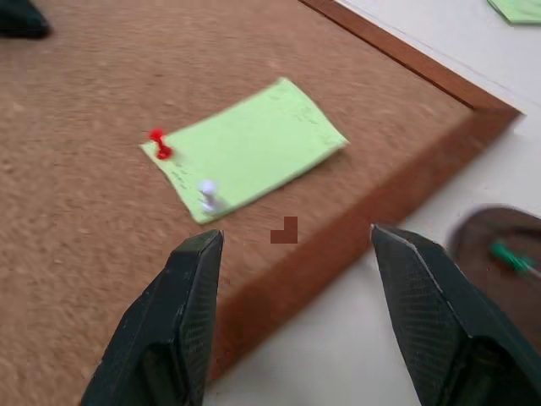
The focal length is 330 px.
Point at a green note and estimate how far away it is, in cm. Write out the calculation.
Location: (264, 141)
Edge pixels: (172, 184), (322, 113)
Size in the image = sqrt((322 - 172)^2 + (184 - 113)^2) = 166 px
Real size ≈ 8.3 cm
Depth = focal length * real size / size in the image = 330 * 8.3 / 166 = 16.5 cm
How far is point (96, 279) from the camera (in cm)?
12.1
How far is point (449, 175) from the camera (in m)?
0.15
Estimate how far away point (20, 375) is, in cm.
10.4
